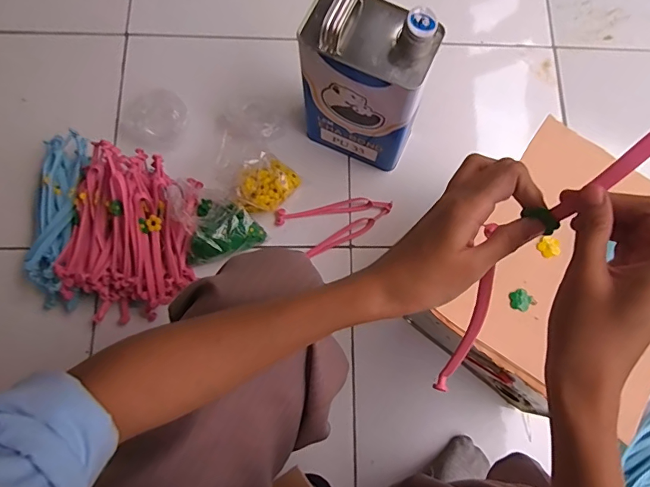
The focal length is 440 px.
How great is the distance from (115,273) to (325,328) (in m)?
0.471

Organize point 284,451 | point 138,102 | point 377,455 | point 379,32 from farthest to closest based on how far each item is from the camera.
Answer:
point 138,102 > point 377,455 > point 379,32 > point 284,451

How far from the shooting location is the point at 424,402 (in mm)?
644

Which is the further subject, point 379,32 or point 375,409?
point 375,409

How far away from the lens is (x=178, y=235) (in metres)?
0.681

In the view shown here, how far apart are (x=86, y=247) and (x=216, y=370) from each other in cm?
45.7

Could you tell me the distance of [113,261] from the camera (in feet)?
2.095

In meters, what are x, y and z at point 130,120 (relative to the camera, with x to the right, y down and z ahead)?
(-0.320, -0.202, 0.755)

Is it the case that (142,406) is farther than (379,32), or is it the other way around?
(379,32)

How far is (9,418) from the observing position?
23.8 centimetres

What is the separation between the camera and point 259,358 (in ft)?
0.928

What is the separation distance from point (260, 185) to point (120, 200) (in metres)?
0.197

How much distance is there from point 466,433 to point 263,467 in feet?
1.255

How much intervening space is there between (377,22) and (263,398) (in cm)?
47.3

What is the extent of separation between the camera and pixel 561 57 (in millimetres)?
798

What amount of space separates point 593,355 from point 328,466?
1.708 feet

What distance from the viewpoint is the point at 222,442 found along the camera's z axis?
339 millimetres

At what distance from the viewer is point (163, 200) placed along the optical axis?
654 millimetres

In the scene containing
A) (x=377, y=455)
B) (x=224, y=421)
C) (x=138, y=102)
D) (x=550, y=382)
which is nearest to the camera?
(x=550, y=382)

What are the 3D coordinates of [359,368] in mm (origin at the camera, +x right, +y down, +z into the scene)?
(55, 196, 667)

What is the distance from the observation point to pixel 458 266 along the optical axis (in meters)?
0.248

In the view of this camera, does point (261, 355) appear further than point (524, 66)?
No

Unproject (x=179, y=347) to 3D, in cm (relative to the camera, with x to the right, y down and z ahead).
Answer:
(-9.1, 6.6, 27.9)
